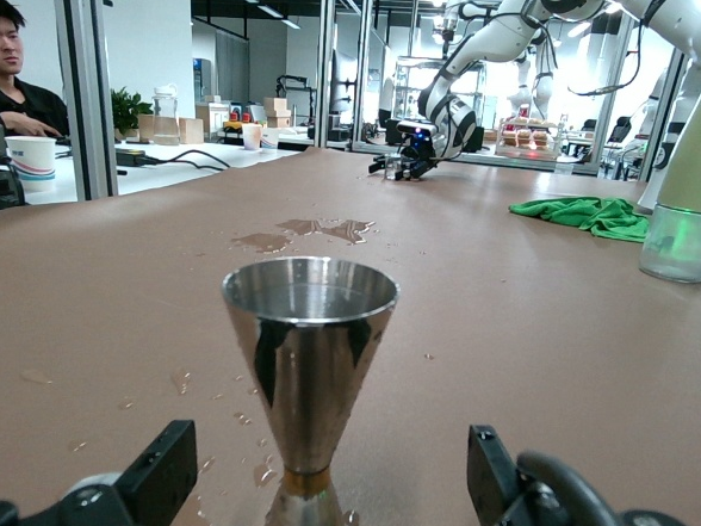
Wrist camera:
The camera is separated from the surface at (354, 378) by 0.121 meters.
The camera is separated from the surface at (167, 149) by 1.526 meters.
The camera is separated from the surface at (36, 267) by 0.434 meters.
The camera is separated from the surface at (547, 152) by 2.371 meters.
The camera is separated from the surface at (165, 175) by 1.036 meters.
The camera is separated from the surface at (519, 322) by 0.395 meters.
